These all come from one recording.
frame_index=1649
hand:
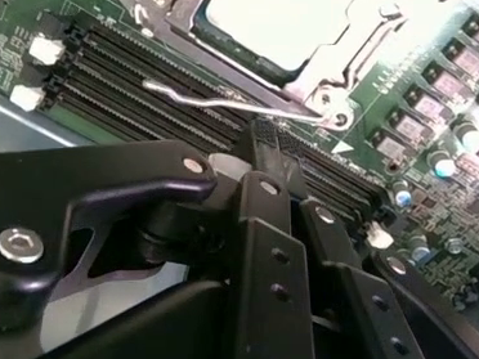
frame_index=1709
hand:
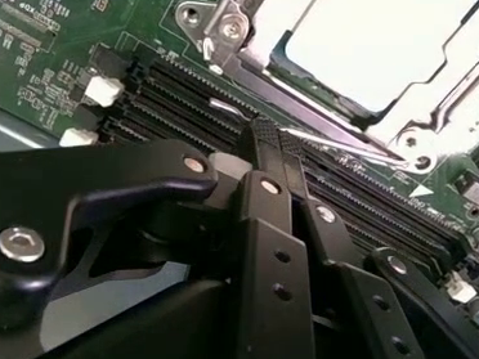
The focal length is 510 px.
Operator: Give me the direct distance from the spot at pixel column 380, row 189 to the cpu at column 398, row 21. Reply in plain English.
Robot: Looks like 6.2 cm.
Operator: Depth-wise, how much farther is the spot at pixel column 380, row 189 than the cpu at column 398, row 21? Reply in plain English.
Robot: Just about 3.8 cm.
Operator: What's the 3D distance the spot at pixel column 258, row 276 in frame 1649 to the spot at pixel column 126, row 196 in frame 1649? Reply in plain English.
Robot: I get 3.0 cm.
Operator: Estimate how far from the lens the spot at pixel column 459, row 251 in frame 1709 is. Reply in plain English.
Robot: 19.2 cm.
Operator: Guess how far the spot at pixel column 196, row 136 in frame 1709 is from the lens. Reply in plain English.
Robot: Looks like 17.7 cm.
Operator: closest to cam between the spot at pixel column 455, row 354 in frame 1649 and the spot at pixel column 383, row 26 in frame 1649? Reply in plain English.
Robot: The nearer one is the spot at pixel column 455, row 354 in frame 1649.
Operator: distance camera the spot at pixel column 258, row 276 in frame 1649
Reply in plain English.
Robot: Estimated at 8.4 cm.
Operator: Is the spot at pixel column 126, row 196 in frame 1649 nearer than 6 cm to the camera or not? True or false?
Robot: false
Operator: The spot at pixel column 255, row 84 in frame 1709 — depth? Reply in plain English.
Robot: 16.5 cm or so.
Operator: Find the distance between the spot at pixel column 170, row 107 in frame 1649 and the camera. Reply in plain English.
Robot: 19.8 cm, roughly.
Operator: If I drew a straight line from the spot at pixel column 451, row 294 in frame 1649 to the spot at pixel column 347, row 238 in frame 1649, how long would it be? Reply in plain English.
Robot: About 15.7 cm apart.
